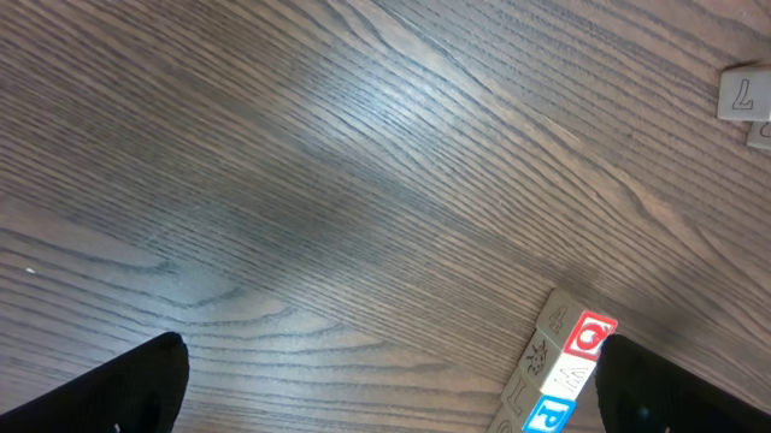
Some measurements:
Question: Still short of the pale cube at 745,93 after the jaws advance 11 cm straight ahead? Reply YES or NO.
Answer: YES

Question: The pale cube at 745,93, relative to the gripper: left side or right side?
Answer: Relative to the gripper, the pale cube at 745,93 is on the right.

